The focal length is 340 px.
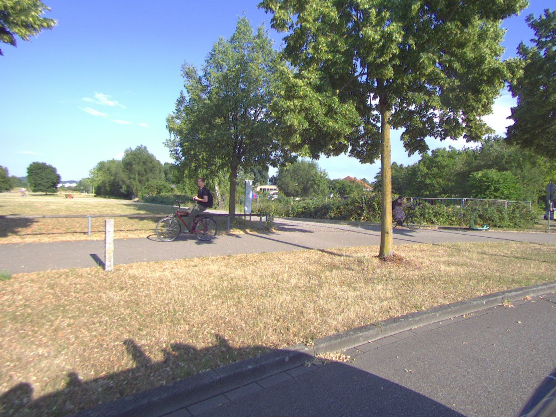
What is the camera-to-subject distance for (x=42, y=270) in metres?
6.12

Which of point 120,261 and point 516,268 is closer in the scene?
point 120,261

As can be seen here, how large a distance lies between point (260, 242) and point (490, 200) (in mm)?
20754

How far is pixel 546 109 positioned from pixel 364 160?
1011cm

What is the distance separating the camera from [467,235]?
14723 millimetres

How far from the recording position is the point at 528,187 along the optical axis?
26237 millimetres

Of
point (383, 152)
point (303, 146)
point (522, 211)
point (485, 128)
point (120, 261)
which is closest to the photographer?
point (303, 146)

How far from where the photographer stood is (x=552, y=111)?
522 inches

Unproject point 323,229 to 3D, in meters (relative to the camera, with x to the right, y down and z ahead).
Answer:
(1.95, 0.84, 14.74)

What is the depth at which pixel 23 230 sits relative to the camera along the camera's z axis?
35.1 ft

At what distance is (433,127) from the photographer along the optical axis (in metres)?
8.88

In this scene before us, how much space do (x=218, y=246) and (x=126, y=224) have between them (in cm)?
535

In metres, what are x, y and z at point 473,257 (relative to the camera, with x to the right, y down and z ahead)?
(5.30, 1.27, 9.33)

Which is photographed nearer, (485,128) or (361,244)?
(485,128)

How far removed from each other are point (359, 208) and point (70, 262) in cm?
2231

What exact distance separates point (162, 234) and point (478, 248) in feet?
31.9

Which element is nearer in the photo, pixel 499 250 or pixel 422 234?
pixel 499 250

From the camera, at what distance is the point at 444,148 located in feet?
193

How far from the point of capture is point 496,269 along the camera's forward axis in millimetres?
7511

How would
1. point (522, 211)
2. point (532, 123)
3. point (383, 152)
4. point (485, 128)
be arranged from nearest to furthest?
point (383, 152) → point (485, 128) → point (532, 123) → point (522, 211)

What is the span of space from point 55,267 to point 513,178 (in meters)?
30.7

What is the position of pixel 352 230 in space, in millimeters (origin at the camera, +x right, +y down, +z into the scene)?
(3165, 911, 14642)

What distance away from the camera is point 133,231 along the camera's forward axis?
37.6 feet
